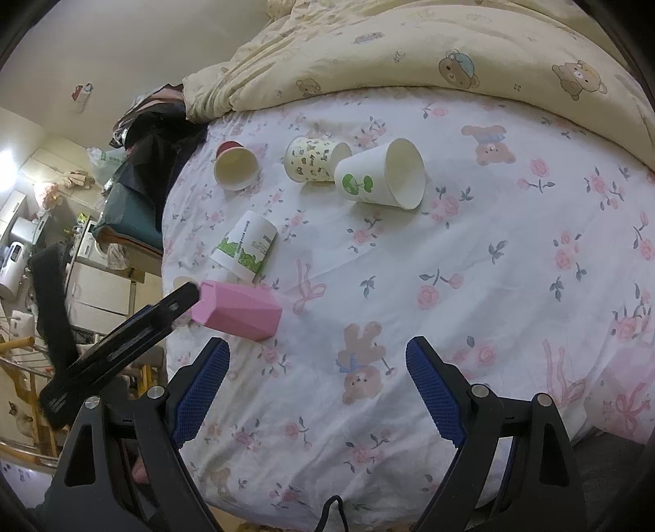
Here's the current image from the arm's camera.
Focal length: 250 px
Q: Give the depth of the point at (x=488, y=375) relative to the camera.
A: 151 mm
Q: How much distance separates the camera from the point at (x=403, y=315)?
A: 217 mm
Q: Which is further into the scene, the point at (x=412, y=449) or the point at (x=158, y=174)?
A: the point at (x=158, y=174)
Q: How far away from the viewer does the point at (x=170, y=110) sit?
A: 844 mm
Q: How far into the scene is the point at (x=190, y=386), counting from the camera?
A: 76 mm
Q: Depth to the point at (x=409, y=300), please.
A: 217 mm
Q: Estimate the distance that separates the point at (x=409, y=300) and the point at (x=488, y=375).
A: 99 mm
